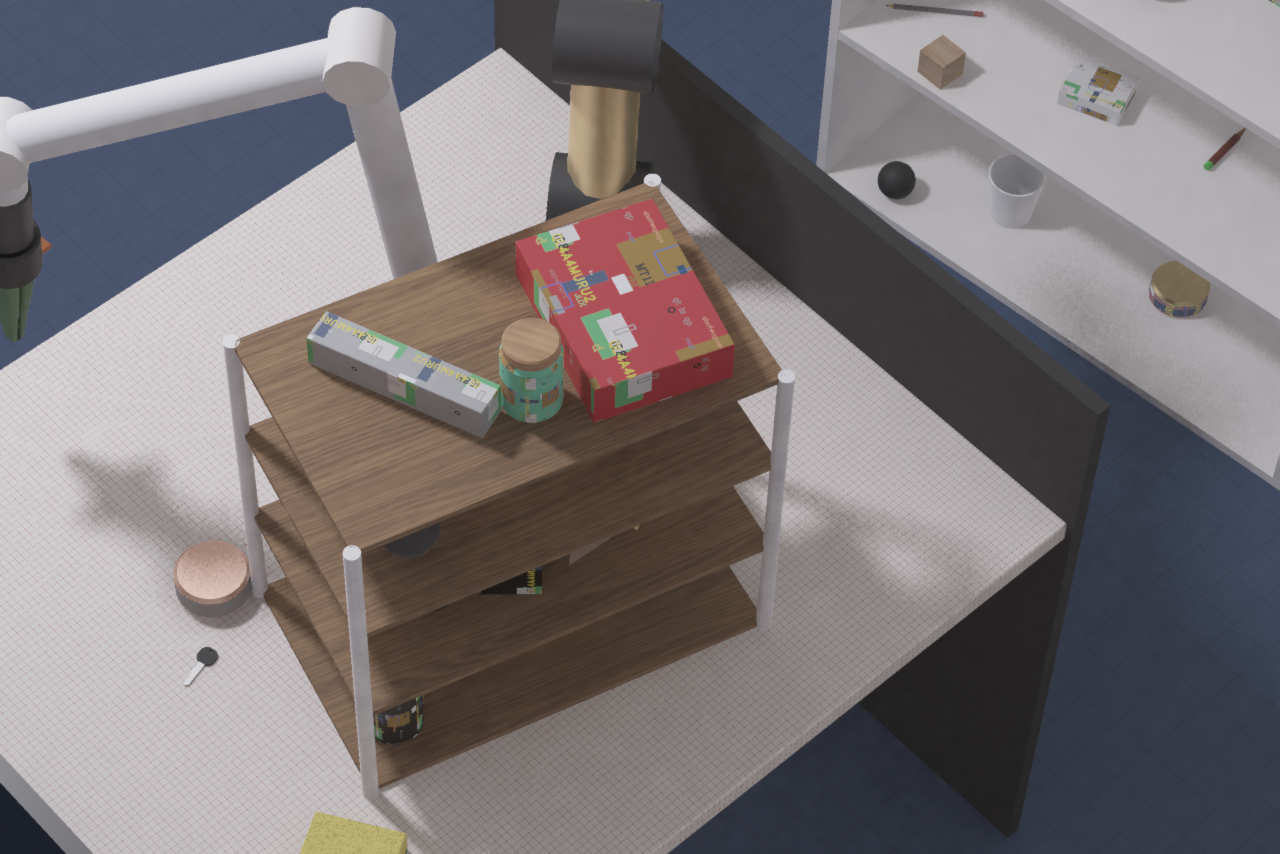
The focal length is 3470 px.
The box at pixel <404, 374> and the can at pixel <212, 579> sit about fifty-two centimetres from each other.
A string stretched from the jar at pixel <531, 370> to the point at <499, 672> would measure fifty-three centimetres.
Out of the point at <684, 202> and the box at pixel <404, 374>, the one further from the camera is the point at <684, 202>.
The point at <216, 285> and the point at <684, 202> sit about fifty-eight centimetres from each other.
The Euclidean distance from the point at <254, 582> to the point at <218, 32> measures one hundred sixty-nine centimetres.
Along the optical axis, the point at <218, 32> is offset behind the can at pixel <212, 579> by one hundred forty-nine centimetres.
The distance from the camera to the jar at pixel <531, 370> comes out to three hundred thirty-eight centimetres.
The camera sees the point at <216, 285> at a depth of four hundred thirteen centimetres.
